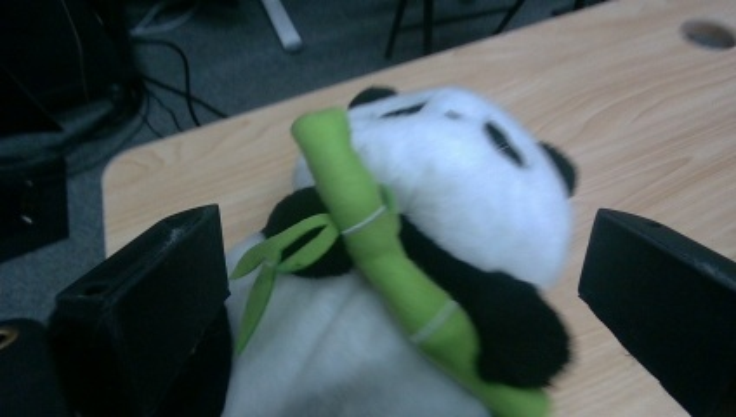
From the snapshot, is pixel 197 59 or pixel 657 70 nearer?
pixel 657 70

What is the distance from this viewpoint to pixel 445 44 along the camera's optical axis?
1376 millimetres

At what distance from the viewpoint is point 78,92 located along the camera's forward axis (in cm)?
108.0

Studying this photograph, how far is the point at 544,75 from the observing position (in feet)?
1.098

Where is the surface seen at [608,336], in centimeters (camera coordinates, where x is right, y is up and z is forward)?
(13.7, -7.2, 21.3)

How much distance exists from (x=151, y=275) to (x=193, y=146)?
0.272 m

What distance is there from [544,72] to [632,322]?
1.046 ft

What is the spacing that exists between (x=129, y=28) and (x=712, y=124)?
1.837 m

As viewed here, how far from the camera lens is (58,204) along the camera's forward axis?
1.081 m

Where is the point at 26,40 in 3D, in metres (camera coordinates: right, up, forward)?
(-0.835, 0.411, 0.918)

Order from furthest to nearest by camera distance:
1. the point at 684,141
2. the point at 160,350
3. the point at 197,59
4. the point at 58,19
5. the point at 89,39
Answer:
1. the point at 197,59
2. the point at 89,39
3. the point at 58,19
4. the point at 684,141
5. the point at 160,350

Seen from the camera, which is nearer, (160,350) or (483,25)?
(160,350)

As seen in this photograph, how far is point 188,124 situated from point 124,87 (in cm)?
23.1

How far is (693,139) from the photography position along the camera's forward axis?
28.8 cm

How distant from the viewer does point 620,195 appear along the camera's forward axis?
264mm

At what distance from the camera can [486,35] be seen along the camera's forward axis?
54.90 inches

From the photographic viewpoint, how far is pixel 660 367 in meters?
0.069

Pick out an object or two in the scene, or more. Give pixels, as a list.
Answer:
- green bamboo stalk (382, 252)
